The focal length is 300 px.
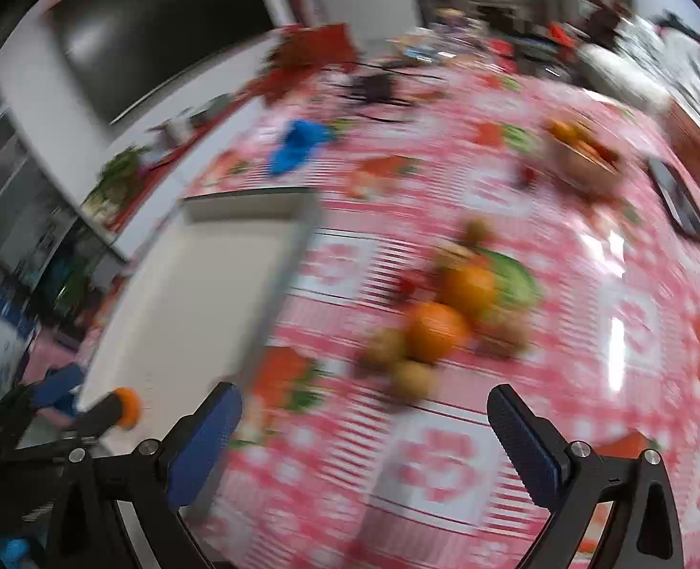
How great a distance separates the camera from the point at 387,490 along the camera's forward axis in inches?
5.45

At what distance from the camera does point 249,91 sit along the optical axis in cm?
182.0

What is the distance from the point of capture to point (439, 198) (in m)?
0.259

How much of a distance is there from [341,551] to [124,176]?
1.796 meters

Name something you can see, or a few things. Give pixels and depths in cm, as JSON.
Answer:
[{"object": "tray", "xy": [187, 308], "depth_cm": 26.1}]

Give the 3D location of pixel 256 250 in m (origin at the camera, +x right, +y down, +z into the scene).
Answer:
(-0.092, -0.034, 0.278)

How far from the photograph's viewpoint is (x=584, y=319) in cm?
15.9

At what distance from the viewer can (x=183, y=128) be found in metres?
1.453

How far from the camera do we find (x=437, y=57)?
685 millimetres

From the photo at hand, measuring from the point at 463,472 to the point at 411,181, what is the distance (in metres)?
0.258

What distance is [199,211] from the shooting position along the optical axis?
1.095 ft

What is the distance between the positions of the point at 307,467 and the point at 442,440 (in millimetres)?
85

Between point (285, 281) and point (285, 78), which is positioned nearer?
point (285, 281)

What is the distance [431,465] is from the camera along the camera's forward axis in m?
0.141

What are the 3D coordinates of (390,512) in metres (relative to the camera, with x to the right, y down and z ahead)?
(0.022, 0.129, 0.130)

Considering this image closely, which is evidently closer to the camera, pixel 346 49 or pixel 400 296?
pixel 400 296

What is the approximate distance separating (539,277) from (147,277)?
393 millimetres
